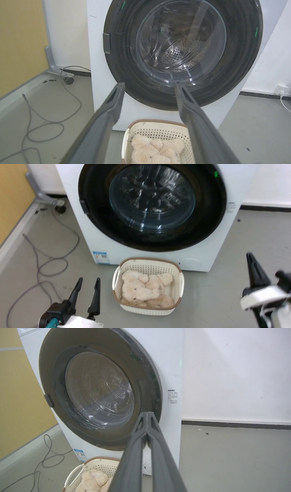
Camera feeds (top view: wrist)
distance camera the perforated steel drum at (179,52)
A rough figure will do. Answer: 0.49 m.
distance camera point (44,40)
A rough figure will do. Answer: 0.91 m.
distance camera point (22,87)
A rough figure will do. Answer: 0.84 m.
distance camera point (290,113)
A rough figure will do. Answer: 0.98 m.
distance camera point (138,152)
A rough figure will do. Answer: 0.46 m.
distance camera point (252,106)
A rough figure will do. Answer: 1.01 m.
